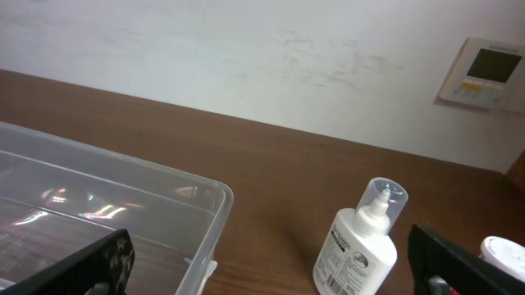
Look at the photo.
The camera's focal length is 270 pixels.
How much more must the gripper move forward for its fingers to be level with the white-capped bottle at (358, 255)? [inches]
About 3.6 in.
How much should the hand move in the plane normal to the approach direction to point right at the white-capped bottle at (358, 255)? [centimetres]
Right by 8.0 cm, then down by 10.1 cm.
